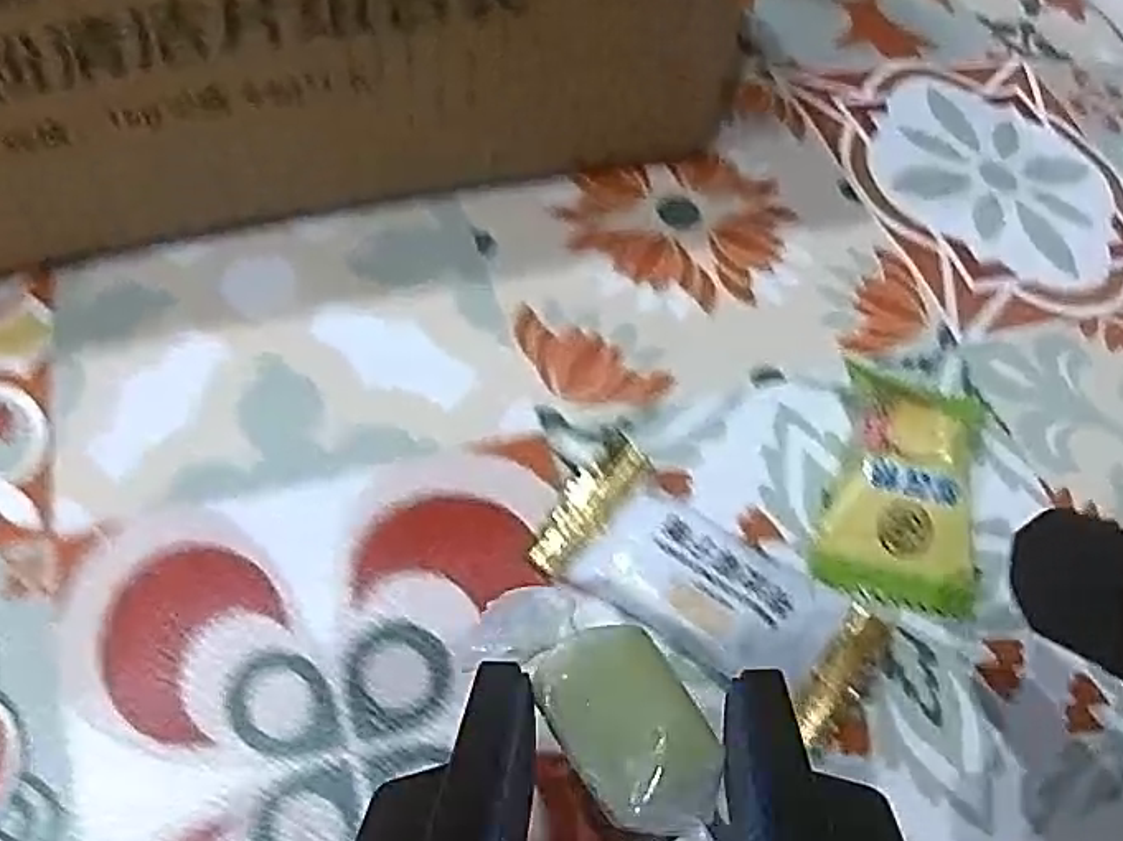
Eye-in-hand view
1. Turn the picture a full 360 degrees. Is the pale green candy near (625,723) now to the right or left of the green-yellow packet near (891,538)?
Left
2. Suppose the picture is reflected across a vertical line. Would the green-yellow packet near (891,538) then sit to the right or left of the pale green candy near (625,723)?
Left
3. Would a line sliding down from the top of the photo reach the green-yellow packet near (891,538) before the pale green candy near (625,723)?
Yes
